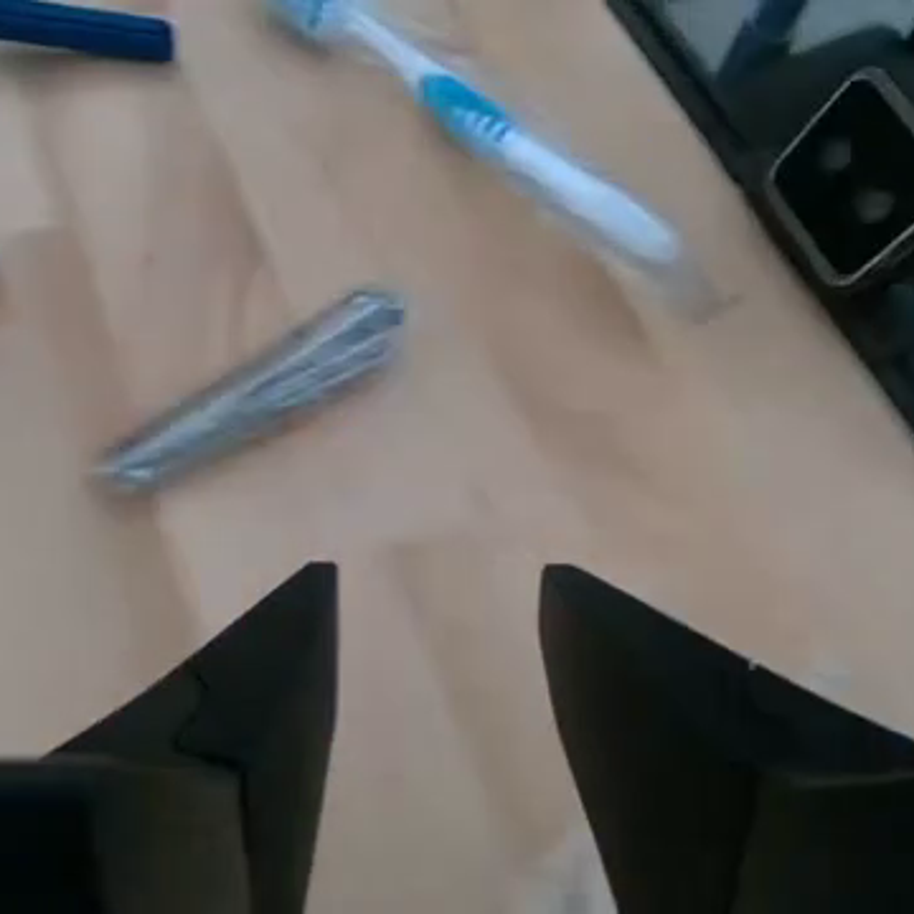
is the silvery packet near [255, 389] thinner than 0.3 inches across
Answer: No.
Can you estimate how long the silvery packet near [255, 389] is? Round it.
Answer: About 3 inches.
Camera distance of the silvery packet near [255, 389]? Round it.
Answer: About 8 inches.
